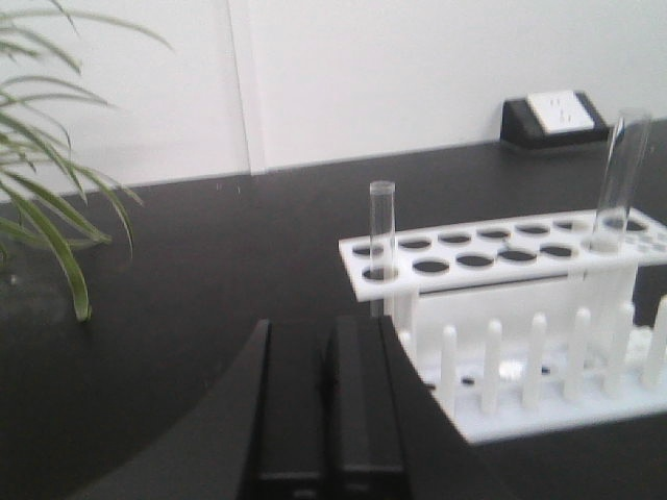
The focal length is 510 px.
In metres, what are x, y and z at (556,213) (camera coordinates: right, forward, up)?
(0.285, 0.636, 0.020)

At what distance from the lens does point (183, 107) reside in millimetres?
798

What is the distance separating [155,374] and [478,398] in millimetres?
241

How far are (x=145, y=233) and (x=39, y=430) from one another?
324 mm

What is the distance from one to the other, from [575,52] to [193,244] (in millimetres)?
733

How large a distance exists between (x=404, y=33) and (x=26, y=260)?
630 millimetres

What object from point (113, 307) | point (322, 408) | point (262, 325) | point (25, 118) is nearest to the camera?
point (322, 408)

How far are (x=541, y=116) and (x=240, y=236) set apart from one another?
56.4cm

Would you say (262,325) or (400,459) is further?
(262,325)

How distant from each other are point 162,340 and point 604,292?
345mm

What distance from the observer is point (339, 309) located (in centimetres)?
46.5

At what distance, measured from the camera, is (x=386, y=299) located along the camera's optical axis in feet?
1.188

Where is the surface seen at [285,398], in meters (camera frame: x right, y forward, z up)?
(-0.007, 0.091, -0.030)

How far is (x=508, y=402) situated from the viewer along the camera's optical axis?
347 millimetres

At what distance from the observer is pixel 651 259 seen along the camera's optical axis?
339 mm

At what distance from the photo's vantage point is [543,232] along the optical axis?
37.7cm

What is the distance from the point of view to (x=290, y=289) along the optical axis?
1.653ft

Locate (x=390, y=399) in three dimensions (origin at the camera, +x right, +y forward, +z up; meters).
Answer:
(0.011, 0.087, -0.029)

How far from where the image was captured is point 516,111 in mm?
880

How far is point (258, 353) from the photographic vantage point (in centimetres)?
10.1

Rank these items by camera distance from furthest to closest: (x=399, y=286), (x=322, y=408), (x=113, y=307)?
(x=113, y=307) > (x=399, y=286) > (x=322, y=408)

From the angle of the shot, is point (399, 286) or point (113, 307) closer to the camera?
point (399, 286)

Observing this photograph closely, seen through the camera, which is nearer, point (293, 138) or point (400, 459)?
point (400, 459)
